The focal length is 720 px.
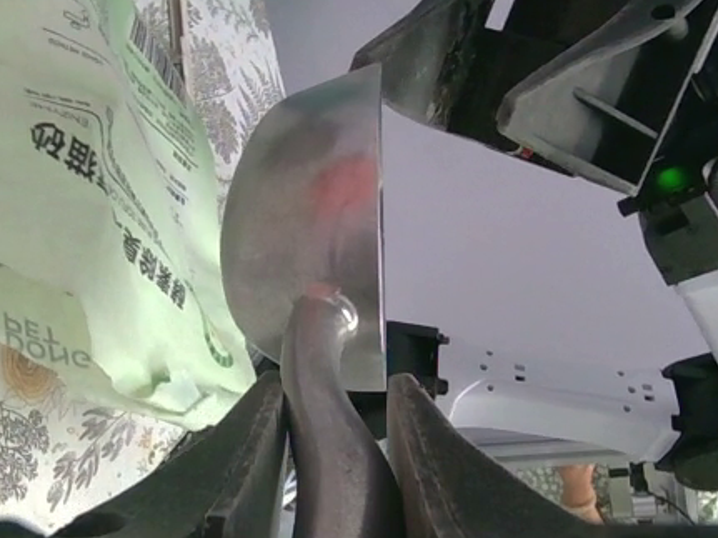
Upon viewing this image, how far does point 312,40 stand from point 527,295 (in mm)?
395

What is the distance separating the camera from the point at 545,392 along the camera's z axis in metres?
0.56

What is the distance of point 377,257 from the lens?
6.15 inches

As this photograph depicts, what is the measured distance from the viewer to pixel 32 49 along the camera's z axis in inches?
9.24

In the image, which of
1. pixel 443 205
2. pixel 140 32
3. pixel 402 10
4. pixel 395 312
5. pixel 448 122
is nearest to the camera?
pixel 448 122

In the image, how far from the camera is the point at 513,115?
0.764 ft

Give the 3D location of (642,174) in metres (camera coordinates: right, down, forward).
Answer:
(0.109, -0.036, 0.277)

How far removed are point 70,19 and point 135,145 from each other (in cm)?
5.2

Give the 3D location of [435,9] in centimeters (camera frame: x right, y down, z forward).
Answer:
(3.1, -10.5, 29.2)

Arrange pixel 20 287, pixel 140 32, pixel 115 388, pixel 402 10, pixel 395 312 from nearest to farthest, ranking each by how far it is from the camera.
pixel 20 287 → pixel 115 388 → pixel 140 32 → pixel 402 10 → pixel 395 312

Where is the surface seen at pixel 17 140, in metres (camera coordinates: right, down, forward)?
(-0.098, -0.037, 0.204)

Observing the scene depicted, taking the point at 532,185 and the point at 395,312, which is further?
the point at 395,312

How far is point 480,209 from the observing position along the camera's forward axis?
856 mm

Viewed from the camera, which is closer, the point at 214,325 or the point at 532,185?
the point at 214,325

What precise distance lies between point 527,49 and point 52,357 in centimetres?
23.1

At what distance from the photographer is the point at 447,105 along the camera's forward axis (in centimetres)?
32.2

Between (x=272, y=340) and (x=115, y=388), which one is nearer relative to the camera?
(x=272, y=340)

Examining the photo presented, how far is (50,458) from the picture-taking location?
14.16 inches

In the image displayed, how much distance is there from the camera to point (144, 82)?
39.0 cm

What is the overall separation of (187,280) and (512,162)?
22.88 inches

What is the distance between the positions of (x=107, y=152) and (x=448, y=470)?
0.640 feet

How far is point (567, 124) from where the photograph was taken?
254 mm

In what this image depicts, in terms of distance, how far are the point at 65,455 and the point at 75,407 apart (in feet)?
0.09
